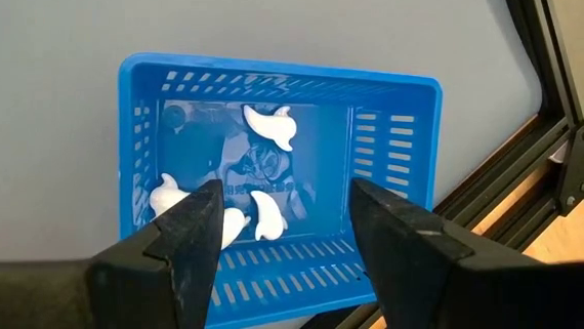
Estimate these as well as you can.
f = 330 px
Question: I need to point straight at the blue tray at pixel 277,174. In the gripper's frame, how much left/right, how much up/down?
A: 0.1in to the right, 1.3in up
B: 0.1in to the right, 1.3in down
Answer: B

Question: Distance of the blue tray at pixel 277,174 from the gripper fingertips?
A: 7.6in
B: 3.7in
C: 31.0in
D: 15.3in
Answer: B

